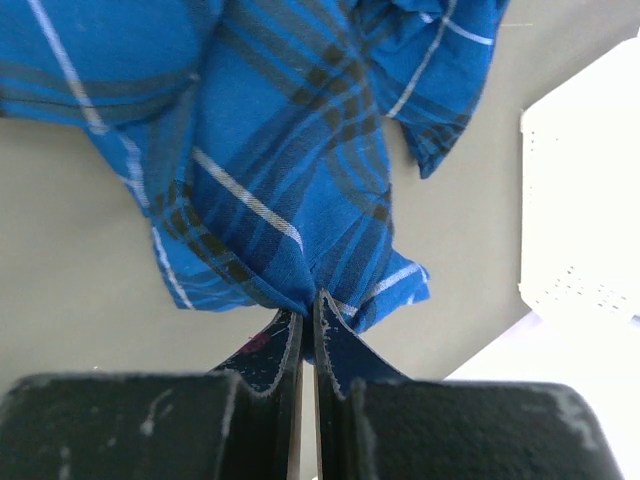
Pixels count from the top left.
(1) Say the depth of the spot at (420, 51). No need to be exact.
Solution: 9in
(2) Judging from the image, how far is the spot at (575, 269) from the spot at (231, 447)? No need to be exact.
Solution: 26in
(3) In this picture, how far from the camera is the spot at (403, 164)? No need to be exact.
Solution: 12in
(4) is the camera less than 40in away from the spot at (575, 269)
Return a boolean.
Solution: true
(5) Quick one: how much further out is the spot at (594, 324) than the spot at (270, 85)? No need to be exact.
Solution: 14in
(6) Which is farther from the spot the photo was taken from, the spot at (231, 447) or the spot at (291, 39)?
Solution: the spot at (291, 39)
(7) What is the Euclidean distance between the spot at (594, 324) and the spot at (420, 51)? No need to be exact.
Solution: 18in
